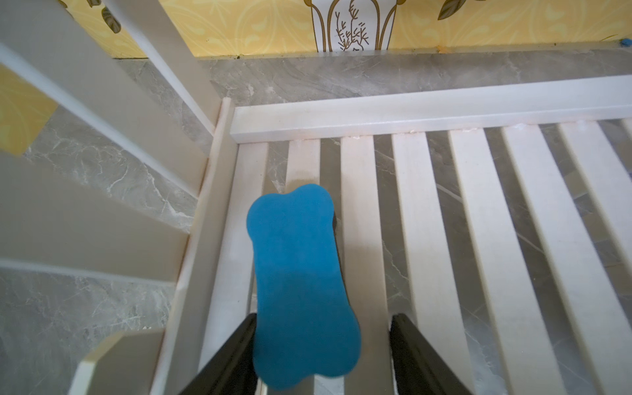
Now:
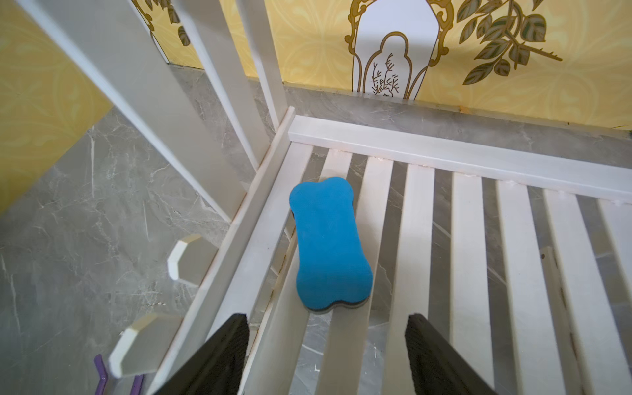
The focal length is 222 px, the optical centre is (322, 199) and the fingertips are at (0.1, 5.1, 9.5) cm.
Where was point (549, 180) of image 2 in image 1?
[561, 112]
